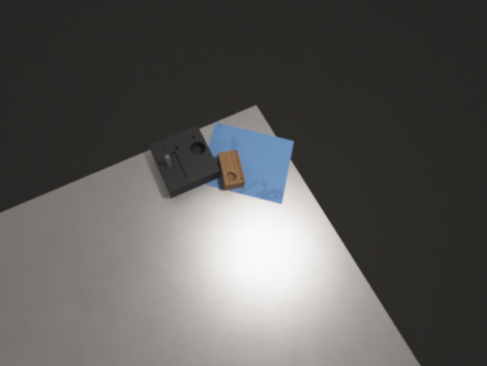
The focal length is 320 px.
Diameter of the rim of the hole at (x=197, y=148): 1.7 in
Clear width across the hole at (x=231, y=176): 1.2 in
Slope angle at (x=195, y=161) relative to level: 0°
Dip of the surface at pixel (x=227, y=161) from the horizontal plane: 0°
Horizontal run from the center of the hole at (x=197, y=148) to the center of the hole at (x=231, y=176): 5.0 in
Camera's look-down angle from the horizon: 69°
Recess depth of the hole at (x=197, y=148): 1.3 in
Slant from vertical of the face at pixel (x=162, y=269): 90°
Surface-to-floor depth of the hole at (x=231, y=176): 0.6 in
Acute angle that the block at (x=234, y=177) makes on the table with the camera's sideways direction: 77°
